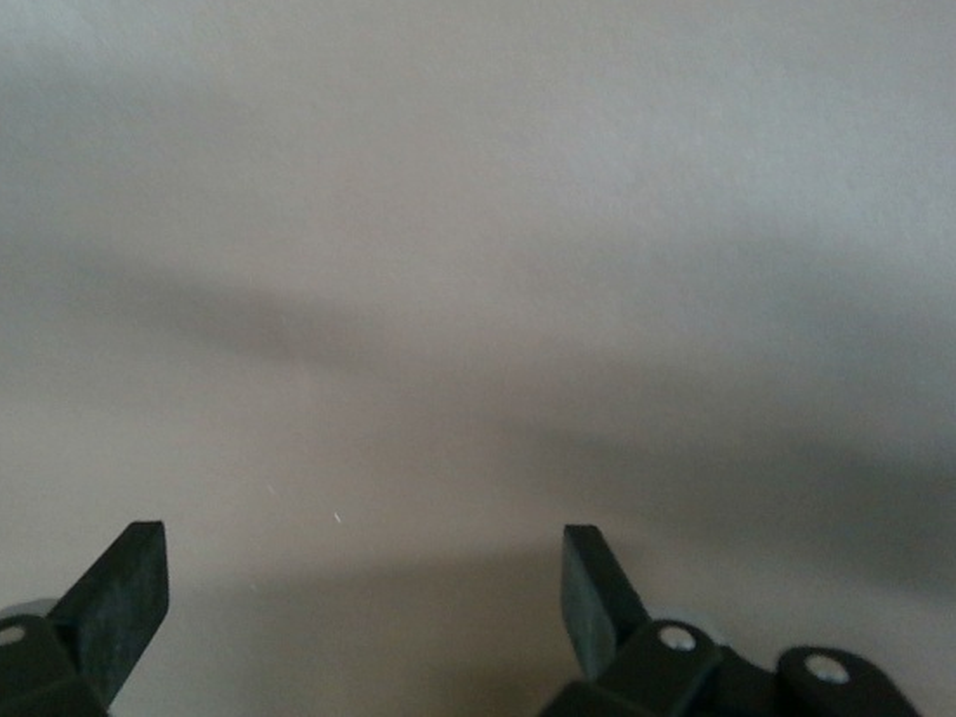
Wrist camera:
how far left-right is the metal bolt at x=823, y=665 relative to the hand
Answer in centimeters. Right by 7.1 centimeters
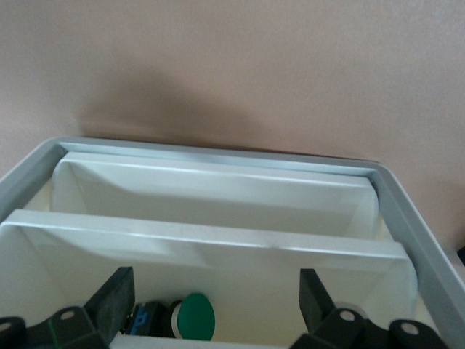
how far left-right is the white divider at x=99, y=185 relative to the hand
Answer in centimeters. Left by 10.4 centimeters
